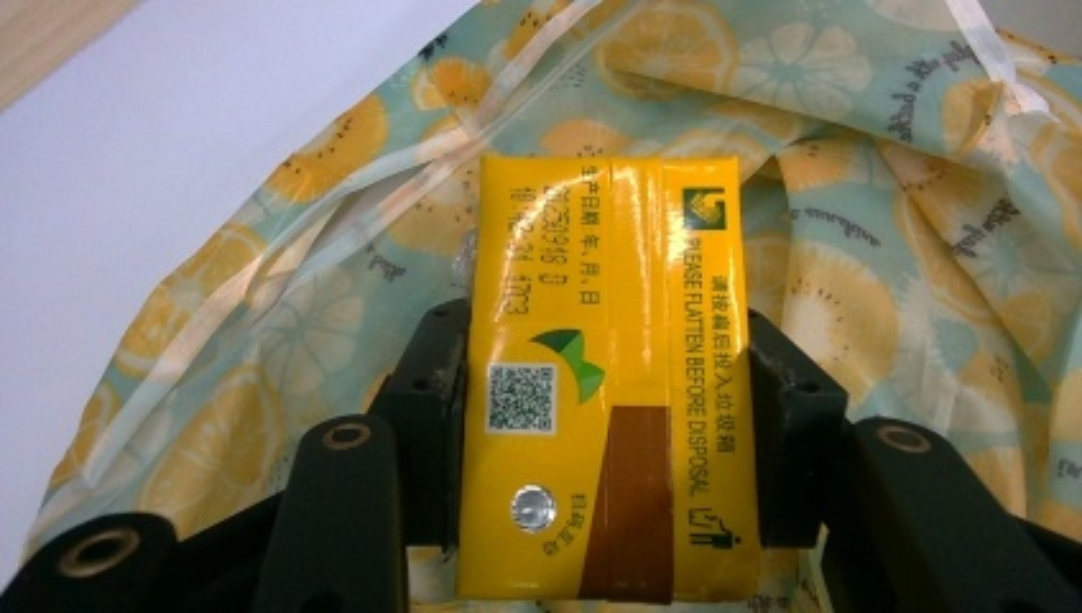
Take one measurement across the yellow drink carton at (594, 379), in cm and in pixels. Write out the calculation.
Real size ≈ 4.2 cm
Endpoints: (468, 379), (748, 379)
Size in pixels = 748 − 468 = 280 px
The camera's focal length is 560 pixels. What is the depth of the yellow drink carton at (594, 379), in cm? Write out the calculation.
Depth = focal length × real size / size in pixels = 560 × 4.2 / 280 = 8.4 cm
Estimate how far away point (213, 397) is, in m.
0.15
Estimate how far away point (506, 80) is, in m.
0.17
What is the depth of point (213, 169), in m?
0.21
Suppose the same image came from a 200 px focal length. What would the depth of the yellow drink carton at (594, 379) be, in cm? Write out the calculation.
Depth = focal length × real size / size in pixels = 200 × 4.2 / 280 = 3.0 cm
